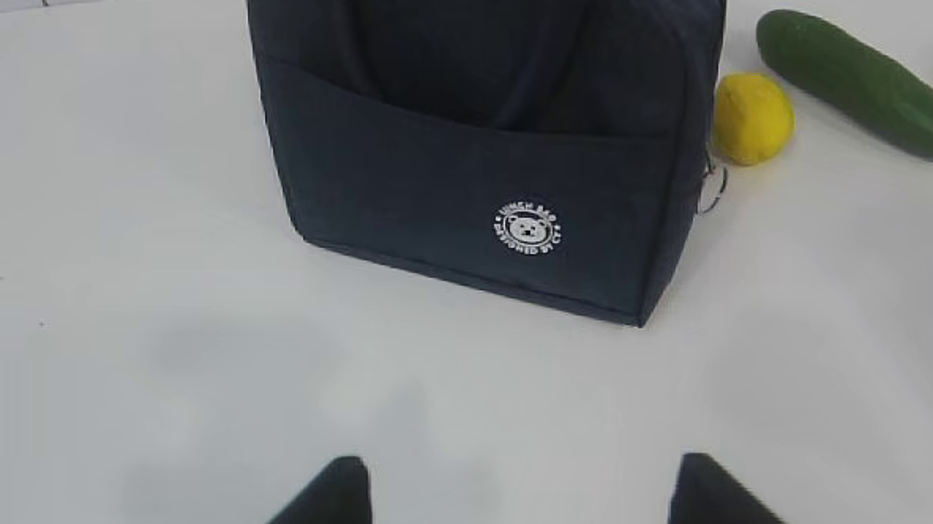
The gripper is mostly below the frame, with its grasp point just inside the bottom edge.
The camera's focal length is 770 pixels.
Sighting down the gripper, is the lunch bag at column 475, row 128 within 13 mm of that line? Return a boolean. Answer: False
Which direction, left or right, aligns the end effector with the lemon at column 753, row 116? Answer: Right.
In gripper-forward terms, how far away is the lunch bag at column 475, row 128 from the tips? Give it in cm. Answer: 25.7 cm.
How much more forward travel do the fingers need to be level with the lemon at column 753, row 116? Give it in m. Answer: 0.397 m.
